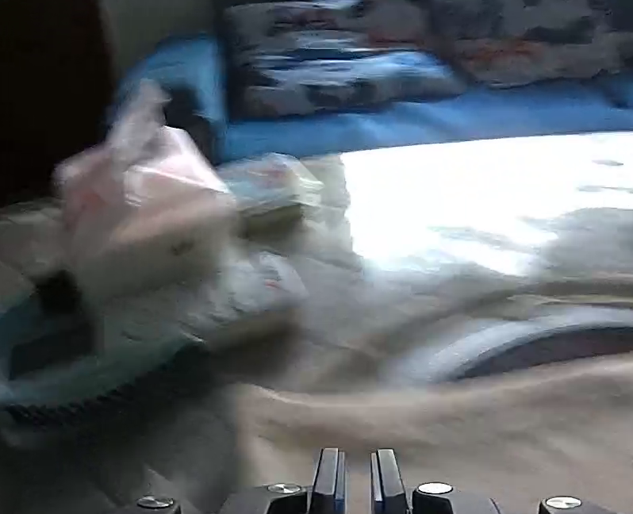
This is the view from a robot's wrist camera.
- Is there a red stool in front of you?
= No, there is no red stool in view.
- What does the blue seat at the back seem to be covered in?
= It seems to be covered in fabric.
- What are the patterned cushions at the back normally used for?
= Leaning on or resting against
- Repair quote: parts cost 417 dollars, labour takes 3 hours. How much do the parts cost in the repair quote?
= 417 dollars
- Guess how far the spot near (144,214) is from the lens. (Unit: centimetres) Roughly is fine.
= 27
